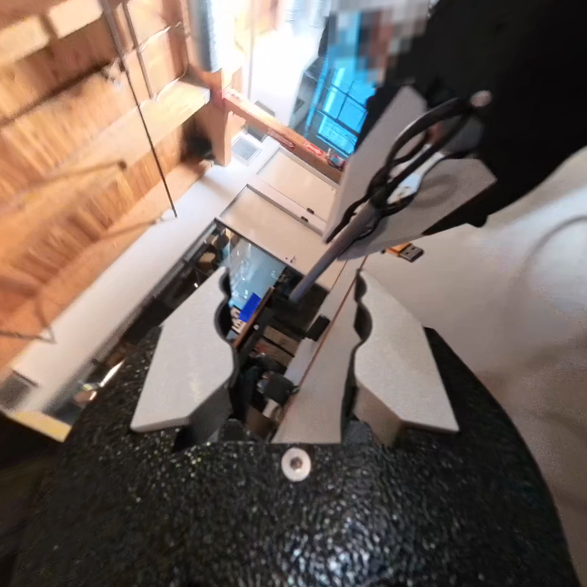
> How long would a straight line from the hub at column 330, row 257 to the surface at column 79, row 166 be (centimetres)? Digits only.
360.2
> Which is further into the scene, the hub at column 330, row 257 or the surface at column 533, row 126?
hub at column 330, row 257
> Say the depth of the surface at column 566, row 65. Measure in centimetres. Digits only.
9.2
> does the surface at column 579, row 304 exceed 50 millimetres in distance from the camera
yes
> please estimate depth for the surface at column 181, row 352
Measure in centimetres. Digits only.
7.9
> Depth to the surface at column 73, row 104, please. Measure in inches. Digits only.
93.4
